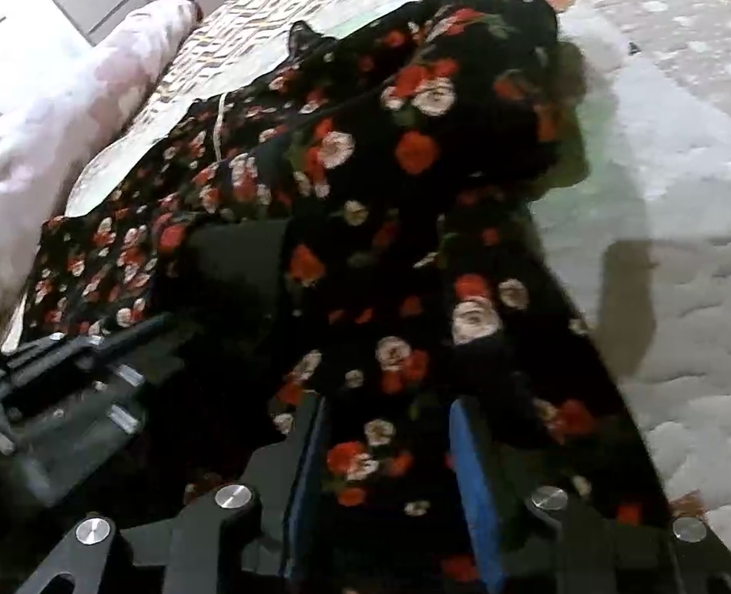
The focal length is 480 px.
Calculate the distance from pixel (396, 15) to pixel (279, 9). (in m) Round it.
About 0.61 meters.
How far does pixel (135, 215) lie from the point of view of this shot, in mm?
Estimated at 408 millimeters.
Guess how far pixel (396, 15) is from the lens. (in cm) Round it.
Around 29 centimeters.
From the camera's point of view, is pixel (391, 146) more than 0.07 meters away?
yes
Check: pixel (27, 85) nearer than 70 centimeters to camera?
no
